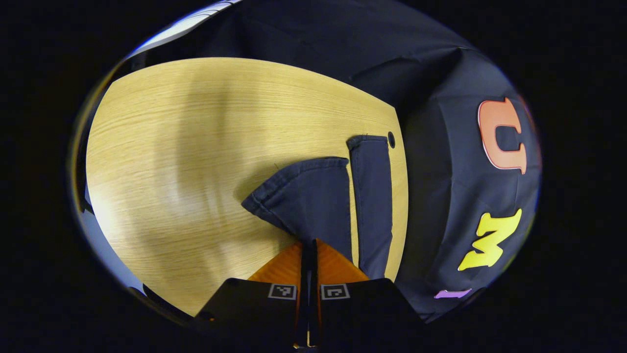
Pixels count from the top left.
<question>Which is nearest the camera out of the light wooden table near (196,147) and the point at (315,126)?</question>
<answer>the light wooden table near (196,147)</answer>
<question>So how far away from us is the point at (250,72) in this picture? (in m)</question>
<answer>0.139 metres</answer>
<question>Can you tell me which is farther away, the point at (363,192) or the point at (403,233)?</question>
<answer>the point at (403,233)</answer>
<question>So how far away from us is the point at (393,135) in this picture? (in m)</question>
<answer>0.406 metres</answer>
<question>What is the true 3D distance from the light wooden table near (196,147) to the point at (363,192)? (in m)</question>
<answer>0.264 metres</answer>
